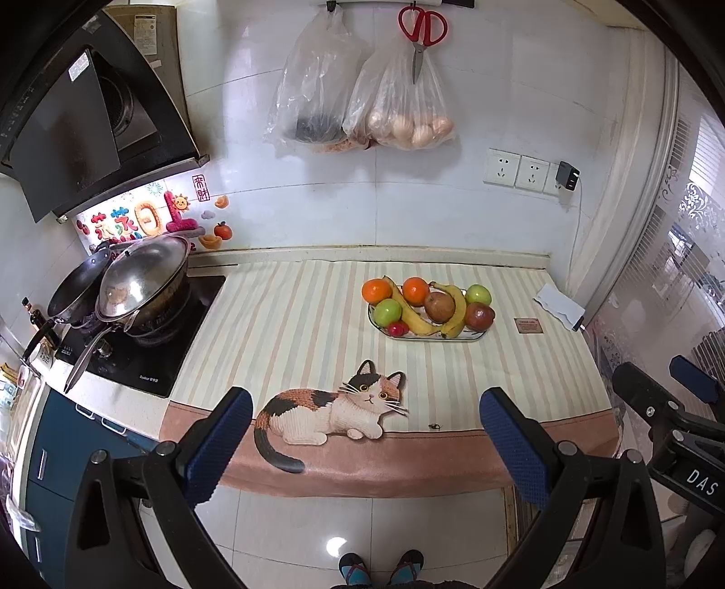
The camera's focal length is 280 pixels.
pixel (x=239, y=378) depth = 20.5 in
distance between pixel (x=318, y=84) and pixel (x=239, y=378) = 22.9 in
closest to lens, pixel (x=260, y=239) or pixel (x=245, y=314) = pixel (x=245, y=314)
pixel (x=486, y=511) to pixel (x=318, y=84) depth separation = 20.7 in
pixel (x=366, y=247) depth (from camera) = 29.6 in
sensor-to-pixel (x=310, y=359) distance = 21.9 in
